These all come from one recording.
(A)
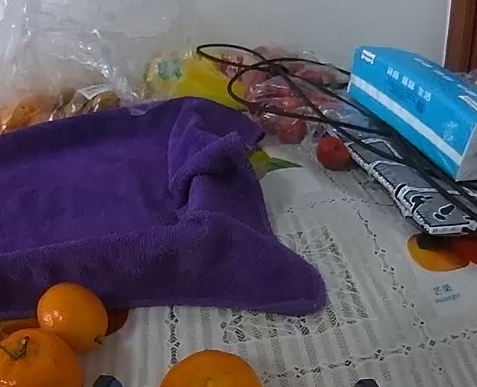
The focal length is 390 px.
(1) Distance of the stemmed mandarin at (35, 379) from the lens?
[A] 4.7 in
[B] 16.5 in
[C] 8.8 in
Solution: [A] 4.7 in
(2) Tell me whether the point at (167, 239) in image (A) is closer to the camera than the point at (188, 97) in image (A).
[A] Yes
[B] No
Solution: [A] Yes
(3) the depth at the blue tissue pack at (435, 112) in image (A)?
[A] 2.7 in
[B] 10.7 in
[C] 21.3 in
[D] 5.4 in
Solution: [B] 10.7 in
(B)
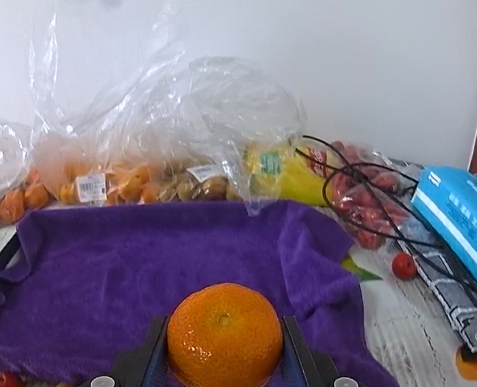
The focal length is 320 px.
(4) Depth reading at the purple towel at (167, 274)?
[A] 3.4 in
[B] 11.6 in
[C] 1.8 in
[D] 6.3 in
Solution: [B] 11.6 in
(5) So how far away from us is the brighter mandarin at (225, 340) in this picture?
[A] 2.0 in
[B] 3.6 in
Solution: [B] 3.6 in
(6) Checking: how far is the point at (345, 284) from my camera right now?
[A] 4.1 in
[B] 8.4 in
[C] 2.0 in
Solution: [B] 8.4 in
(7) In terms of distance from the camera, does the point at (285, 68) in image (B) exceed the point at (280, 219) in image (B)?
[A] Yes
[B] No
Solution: [A] Yes
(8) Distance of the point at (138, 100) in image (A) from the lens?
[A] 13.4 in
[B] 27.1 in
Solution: [A] 13.4 in
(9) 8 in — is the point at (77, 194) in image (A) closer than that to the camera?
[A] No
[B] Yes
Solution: [A] No
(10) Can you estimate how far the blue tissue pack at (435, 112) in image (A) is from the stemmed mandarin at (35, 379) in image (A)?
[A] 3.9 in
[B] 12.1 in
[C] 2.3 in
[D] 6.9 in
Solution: [B] 12.1 in
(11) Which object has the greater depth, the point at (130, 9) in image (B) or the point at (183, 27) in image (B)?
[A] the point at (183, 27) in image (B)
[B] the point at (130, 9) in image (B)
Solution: [A] the point at (183, 27) in image (B)
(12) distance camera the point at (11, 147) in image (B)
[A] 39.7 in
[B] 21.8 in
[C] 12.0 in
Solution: [C] 12.0 in
